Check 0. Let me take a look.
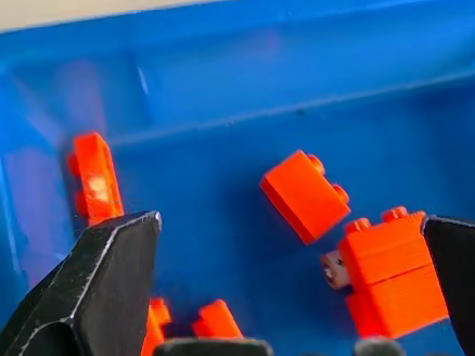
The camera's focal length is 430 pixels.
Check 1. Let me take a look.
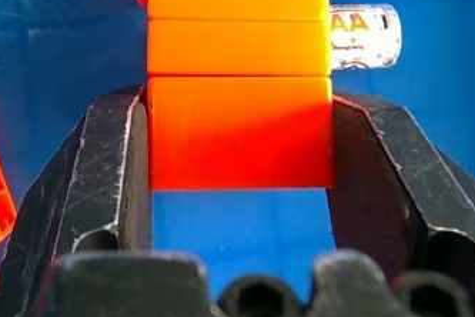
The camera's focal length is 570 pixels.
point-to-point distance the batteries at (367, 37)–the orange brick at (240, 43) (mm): 32
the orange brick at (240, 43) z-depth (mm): 97
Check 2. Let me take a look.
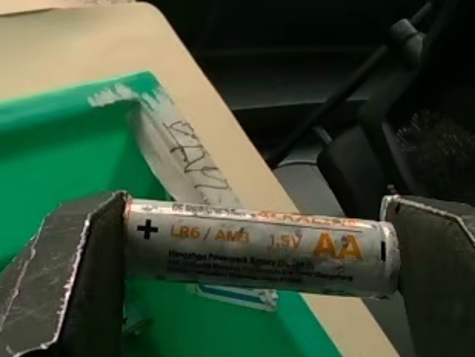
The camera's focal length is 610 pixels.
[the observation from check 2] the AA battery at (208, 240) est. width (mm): 13
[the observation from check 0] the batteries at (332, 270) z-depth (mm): 160
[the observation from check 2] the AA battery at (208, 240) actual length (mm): 45
